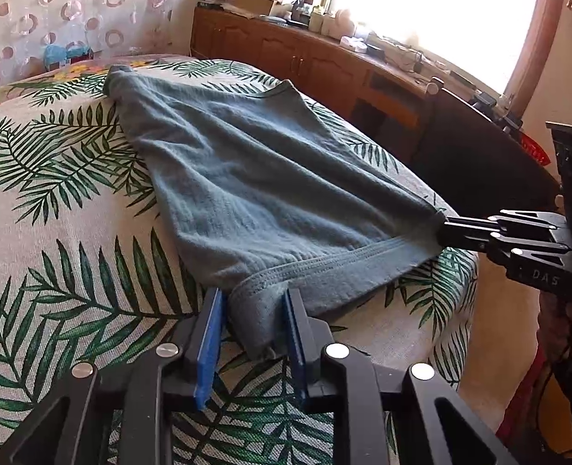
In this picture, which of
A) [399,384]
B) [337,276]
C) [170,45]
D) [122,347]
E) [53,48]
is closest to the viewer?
[399,384]

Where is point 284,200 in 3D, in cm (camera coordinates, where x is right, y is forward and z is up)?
(-0.1, 19.4, 2.1)

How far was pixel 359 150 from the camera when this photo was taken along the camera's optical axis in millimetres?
301

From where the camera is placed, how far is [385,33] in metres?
1.356

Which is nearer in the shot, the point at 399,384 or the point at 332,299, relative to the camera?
the point at 399,384

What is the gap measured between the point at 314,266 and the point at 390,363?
0.073 metres

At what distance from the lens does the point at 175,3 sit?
1.447 m

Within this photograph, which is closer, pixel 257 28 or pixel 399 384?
pixel 399 384

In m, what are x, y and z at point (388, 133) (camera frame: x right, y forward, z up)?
(0.590, 1.485, 0.553)

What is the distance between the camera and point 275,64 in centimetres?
140.4

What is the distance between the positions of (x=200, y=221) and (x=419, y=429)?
0.140m

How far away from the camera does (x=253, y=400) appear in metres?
0.113

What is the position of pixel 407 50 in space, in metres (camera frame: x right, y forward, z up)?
(0.677, 1.204, 0.956)

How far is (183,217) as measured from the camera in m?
0.150

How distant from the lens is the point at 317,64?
49.22 inches

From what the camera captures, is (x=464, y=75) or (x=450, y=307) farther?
(x=464, y=75)

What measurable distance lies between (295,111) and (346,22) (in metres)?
1.443

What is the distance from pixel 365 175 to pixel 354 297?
114 millimetres

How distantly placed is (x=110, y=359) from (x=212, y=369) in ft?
0.199

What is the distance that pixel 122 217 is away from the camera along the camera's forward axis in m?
0.156

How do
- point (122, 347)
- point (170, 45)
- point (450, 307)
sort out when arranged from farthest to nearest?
point (170, 45), point (450, 307), point (122, 347)

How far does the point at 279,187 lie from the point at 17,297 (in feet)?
0.598

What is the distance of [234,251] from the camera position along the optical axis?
139 mm
